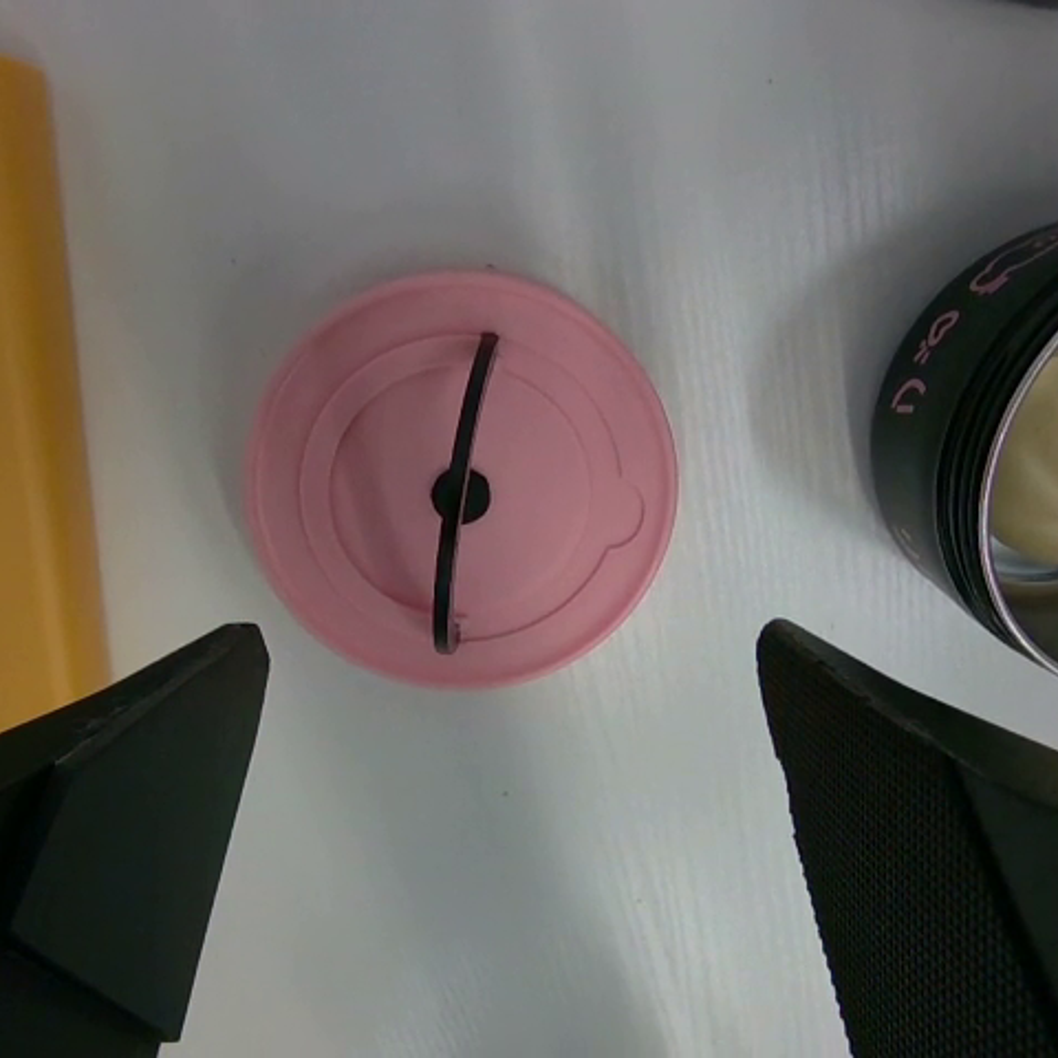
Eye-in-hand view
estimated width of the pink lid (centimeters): 11.8
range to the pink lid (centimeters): 23.6
